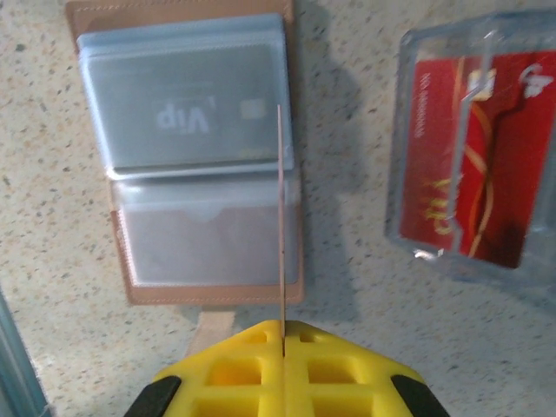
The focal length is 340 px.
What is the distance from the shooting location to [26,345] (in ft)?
0.76

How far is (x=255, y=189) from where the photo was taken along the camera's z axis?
0.17 meters

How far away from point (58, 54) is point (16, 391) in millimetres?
242

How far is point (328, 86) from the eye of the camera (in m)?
0.17

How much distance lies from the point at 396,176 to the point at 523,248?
0.07 metres

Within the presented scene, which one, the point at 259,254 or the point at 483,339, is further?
the point at 483,339

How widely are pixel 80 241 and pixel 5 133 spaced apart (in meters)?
0.07

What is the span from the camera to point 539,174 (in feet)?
0.42

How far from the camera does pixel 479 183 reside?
0.14 metres

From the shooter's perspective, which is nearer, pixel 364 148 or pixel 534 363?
pixel 364 148

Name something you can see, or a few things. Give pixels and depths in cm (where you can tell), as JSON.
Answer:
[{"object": "card holder", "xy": [201, 226], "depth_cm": 18.2}, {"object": "red card", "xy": [486, 174], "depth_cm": 14.0}, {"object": "clear box", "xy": [408, 131]}]

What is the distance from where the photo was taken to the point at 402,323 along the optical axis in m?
0.21

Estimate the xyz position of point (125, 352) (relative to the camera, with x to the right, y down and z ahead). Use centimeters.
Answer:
(-10.5, 9.6, 23.0)

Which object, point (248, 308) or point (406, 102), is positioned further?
point (248, 308)

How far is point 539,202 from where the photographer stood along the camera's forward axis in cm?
13.0

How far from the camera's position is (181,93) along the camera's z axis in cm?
15.6

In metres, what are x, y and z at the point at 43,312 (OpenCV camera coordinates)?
(-0.156, 0.066, 0.222)

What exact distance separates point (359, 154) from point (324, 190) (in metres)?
0.03
